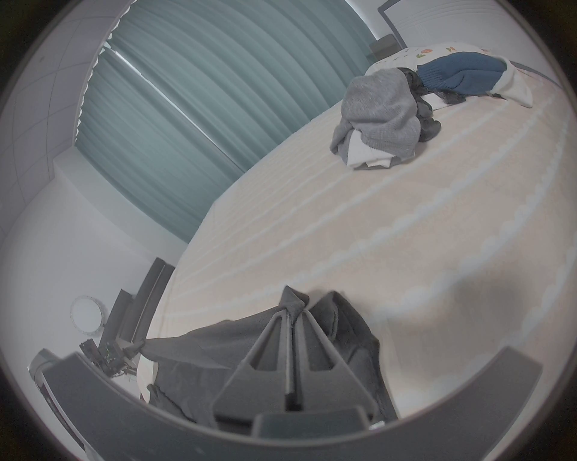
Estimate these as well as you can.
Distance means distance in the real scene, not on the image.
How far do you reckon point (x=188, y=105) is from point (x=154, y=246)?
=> 189.0 centimetres
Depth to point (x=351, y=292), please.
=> 14.3 centimetres
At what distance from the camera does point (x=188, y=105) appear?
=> 97.9 centimetres
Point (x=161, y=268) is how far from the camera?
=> 180.6 centimetres
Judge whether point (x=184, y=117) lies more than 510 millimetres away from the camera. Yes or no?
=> Yes
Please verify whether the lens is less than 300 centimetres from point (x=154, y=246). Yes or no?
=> Yes
